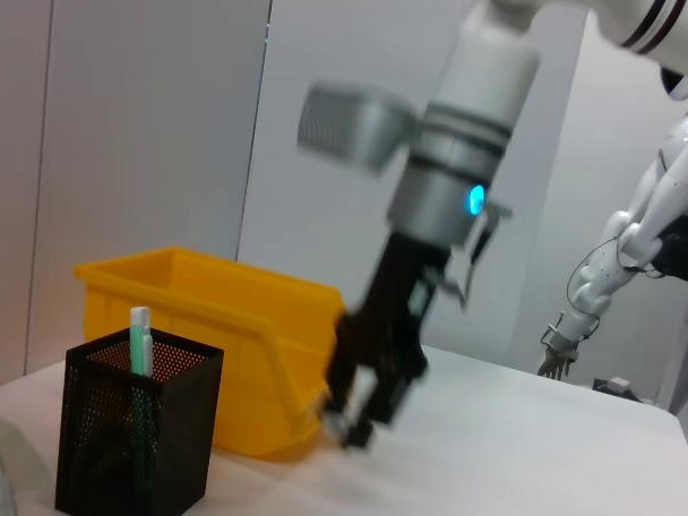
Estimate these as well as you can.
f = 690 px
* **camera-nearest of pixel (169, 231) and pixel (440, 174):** pixel (440, 174)
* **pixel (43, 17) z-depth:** 55.2 centimetres
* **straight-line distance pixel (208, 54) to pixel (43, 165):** 27.9 centimetres
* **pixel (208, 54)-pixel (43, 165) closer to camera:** pixel (43, 165)
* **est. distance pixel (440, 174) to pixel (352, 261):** 51.7 centimetres
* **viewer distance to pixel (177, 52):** 73.5 centimetres
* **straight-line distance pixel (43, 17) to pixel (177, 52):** 19.5 centimetres
